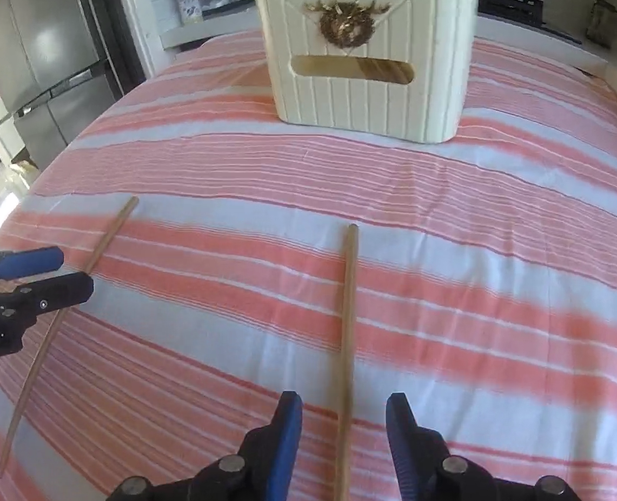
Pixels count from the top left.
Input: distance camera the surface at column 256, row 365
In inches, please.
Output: From the lens, the surface at column 256, row 365 is about 5.6 in away.
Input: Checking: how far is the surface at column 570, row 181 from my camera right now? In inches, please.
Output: The surface at column 570, row 181 lies at roughly 8.0 in from the camera.
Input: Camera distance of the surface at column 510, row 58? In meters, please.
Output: From the lens, the surface at column 510, row 58 is about 0.424 m away.
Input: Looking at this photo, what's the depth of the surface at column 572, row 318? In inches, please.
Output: Seen from the camera, the surface at column 572, row 318 lies at a depth of 5.3 in.
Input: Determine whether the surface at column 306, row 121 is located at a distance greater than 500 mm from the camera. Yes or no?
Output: No.
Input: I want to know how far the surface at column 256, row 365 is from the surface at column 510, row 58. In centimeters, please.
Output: The surface at column 510, row 58 lies at a distance from the surface at column 256, row 365 of about 60.4 cm.
